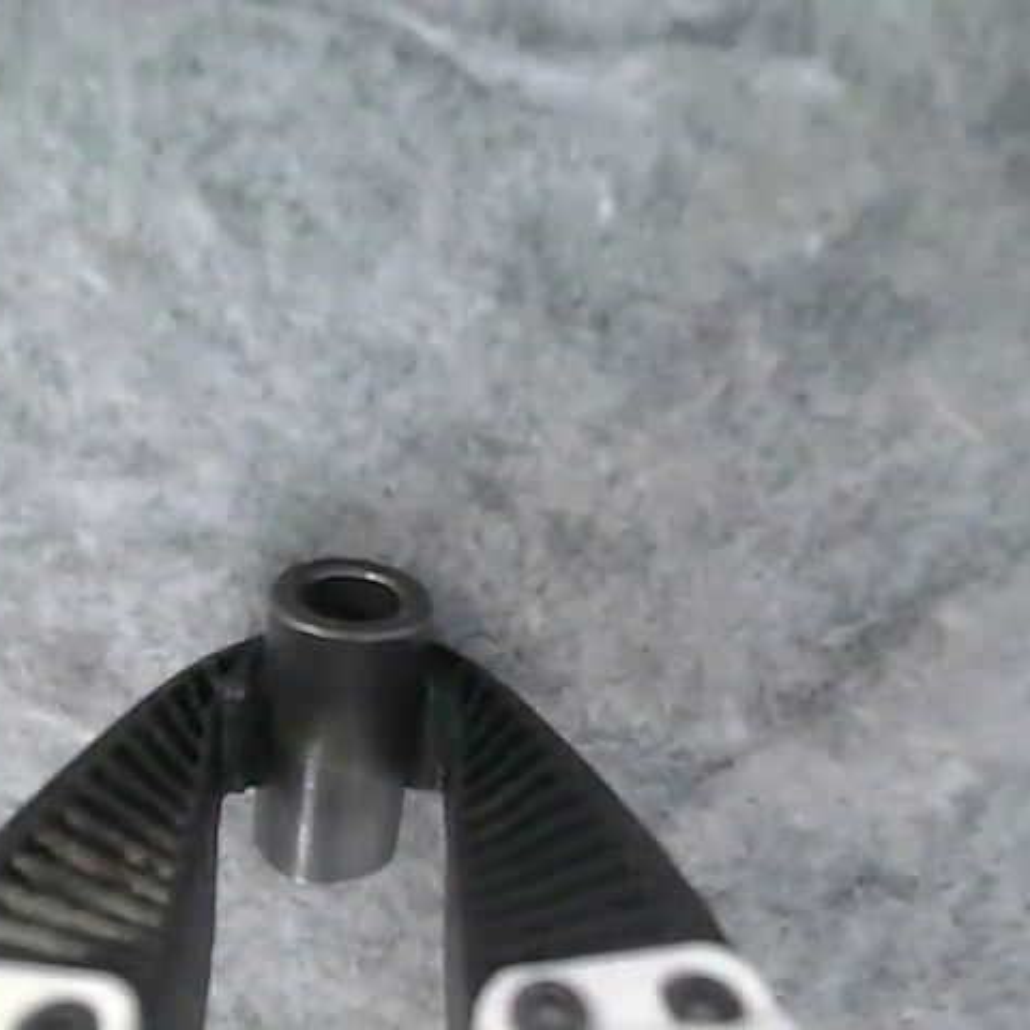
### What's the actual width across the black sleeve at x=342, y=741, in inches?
approximately 0.7in

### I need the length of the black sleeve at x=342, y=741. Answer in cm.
approximately 3.8cm

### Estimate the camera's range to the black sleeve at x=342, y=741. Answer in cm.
approximately 10.6cm

